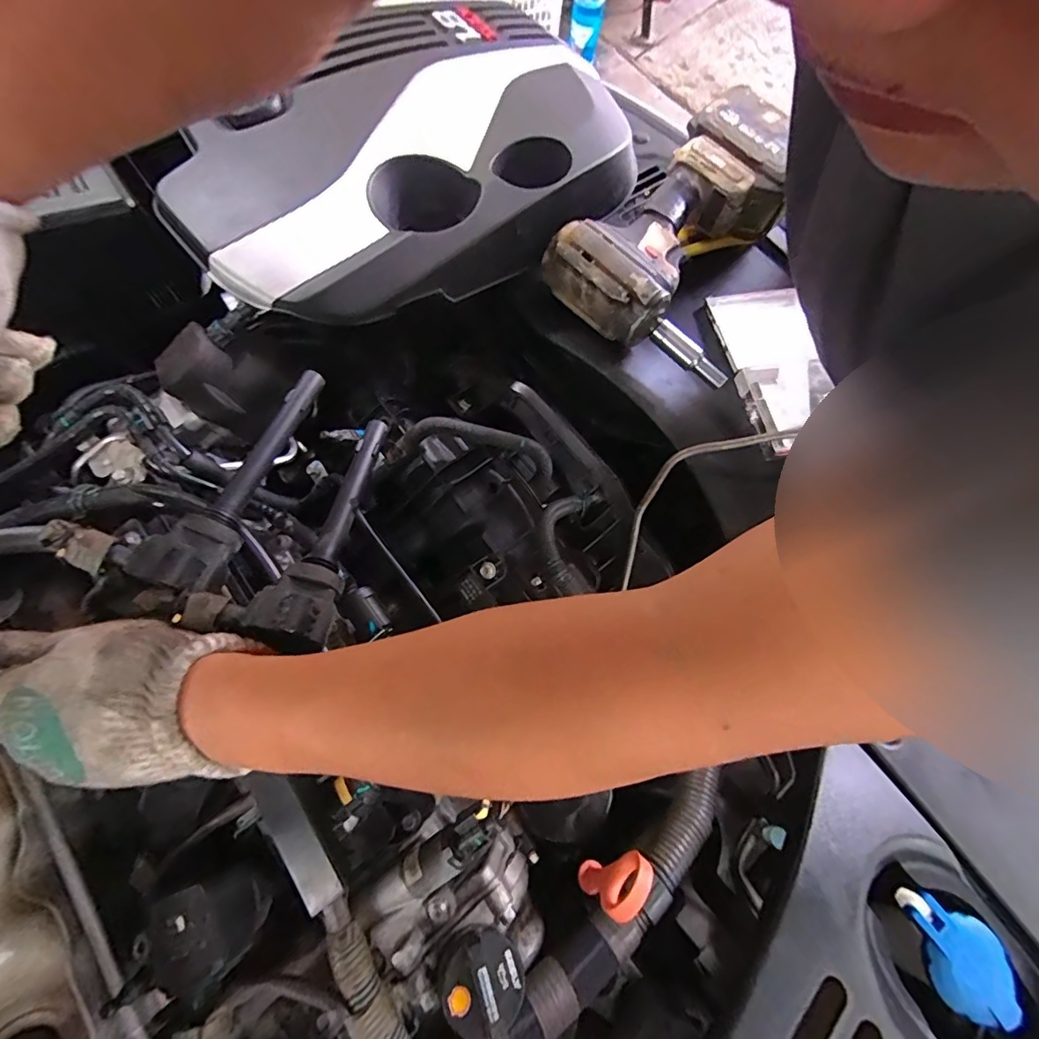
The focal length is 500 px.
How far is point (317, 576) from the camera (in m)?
0.32
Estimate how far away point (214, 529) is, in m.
0.33
